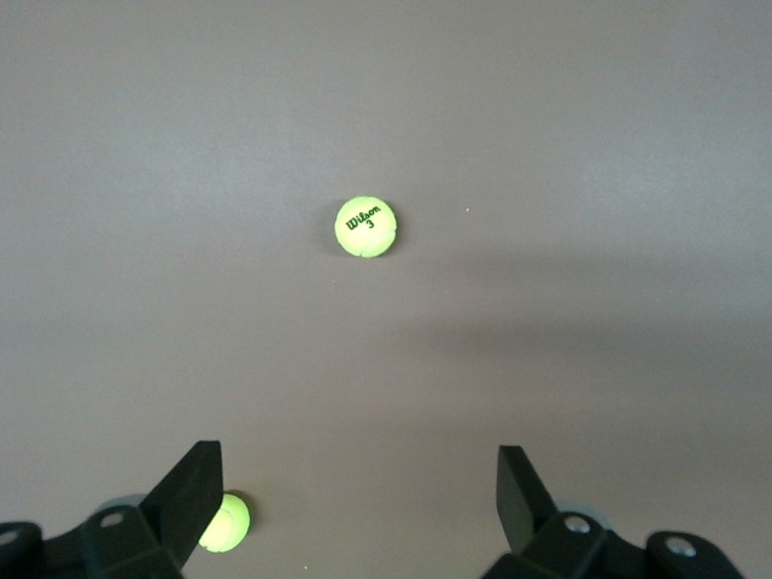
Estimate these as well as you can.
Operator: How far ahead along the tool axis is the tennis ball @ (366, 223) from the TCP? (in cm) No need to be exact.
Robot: Approximately 35 centimeters.
